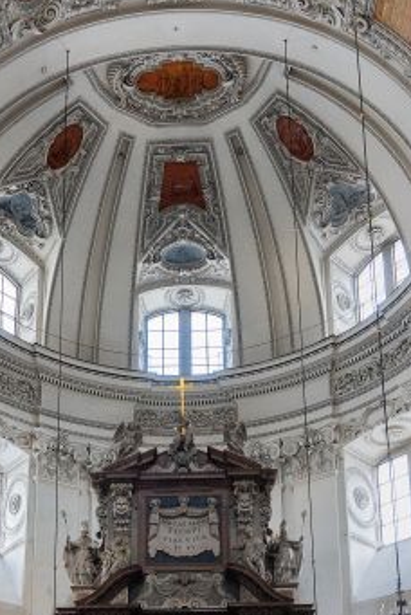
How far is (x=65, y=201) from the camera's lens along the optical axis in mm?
25912

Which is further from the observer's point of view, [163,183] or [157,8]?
[163,183]

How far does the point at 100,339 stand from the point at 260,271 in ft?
13.0

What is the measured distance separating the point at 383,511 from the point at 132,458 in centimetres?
525

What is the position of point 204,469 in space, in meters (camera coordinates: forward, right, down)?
(23.05, -0.02, 3.23)

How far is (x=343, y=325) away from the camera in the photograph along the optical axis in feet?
83.2

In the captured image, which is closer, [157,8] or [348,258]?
[157,8]

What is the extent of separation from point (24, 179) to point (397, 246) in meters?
8.05

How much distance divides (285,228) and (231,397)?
13.1 ft

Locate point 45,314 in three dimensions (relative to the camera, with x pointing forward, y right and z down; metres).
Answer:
(25.63, -3.53, 0.16)

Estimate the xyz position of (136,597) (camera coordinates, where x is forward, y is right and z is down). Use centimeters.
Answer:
(2171, -131, 549)

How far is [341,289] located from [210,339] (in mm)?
3438

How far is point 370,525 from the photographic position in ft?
77.1

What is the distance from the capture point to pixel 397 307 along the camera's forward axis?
22.5 metres

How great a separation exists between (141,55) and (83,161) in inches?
139

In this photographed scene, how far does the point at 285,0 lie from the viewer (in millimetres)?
21567

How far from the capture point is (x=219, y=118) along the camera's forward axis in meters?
25.8

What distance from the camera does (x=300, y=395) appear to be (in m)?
25.0

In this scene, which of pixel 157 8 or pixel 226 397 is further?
pixel 226 397

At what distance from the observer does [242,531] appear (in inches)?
883

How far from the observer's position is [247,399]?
25740mm
